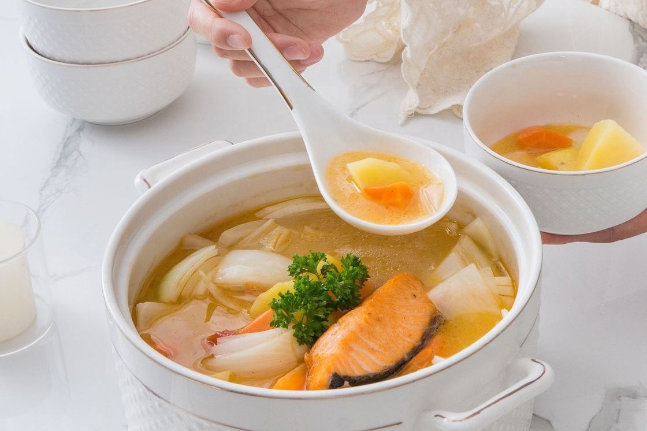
To grasp the salmon fillet, the gripper must open about 4 centimetres.
In the real scene, the parsley sprig at x=318, y=294 and the white ceramic soup spoon at x=324, y=116 are separated by 13 centimetres, point to point.
The z-distance from the camera to the white ceramic soup spoon at x=324, y=116 is 80 centimetres.
